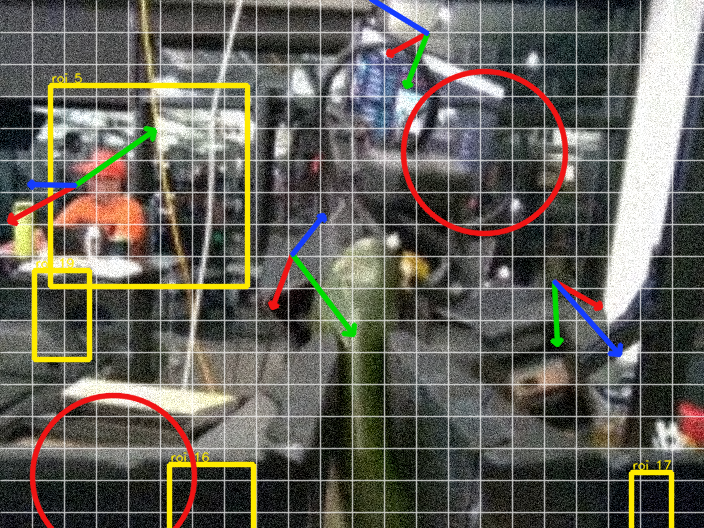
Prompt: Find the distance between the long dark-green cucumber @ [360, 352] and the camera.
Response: Around 0.3 ft.

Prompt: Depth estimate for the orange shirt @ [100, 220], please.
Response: Roughly 6.7 ft from the viewpoint.

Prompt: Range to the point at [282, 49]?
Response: About 10.4 ft.

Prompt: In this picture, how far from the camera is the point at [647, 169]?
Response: About 9.5 ft from the camera.

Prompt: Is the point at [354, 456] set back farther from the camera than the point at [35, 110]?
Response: No.

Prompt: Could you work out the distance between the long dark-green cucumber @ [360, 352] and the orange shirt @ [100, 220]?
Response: Best guess: 7.4 ft.

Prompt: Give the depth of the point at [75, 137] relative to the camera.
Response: Its depth is about 10.7 ft.

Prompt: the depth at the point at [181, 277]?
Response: Roughly 7.7 ft from the viewpoint.

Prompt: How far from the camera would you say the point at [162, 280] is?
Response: 6.8 ft from the camera.

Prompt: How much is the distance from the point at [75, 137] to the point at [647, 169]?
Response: My estimate is 12.3 ft.

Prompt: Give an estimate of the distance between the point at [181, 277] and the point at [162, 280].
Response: ~0.9 ft

